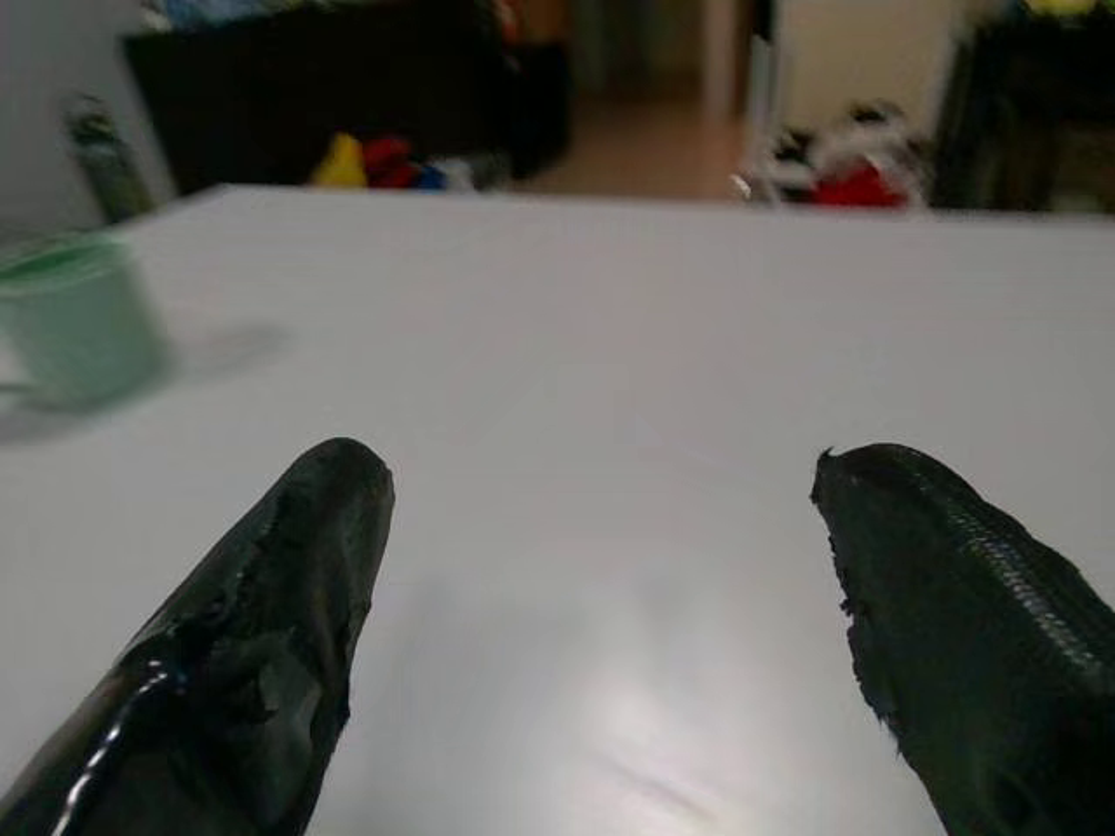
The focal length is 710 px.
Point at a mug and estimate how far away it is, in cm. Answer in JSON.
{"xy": [70, 323], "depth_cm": 39.6}
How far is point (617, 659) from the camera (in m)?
0.228
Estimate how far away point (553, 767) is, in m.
0.201
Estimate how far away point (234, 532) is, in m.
0.072
